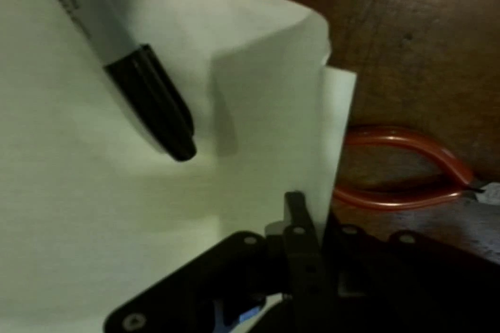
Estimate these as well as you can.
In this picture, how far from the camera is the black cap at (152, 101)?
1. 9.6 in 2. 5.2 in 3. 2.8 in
2.
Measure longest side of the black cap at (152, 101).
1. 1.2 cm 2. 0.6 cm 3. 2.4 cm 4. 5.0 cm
4.
